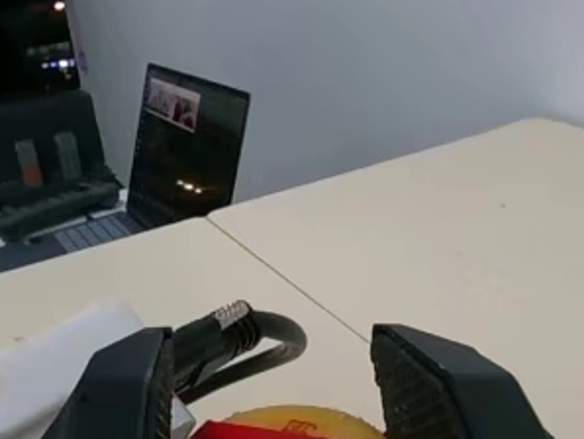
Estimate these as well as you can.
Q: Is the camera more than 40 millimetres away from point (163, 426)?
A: yes
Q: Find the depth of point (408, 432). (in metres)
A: 0.090 metres
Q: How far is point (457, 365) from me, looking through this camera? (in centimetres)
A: 8.5 centimetres
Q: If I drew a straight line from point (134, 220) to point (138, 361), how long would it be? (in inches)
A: 38.0 inches
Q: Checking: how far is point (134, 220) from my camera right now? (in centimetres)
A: 102.7 centimetres
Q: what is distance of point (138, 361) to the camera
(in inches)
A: 3.2 inches
